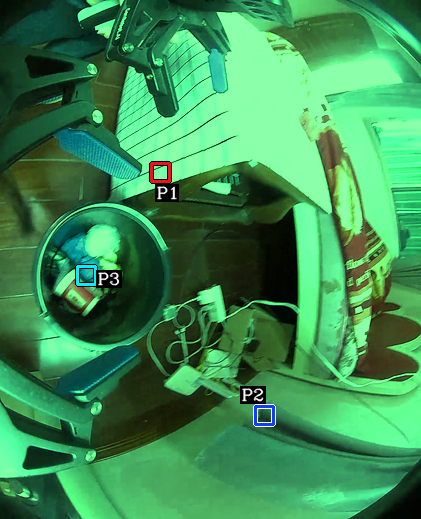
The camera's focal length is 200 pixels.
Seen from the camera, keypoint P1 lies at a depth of 31.2 cm.
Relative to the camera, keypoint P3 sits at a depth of 37.5 cm.
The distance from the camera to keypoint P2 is 42.8 cm.
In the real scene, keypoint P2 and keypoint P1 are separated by 66.4 cm, point to point.
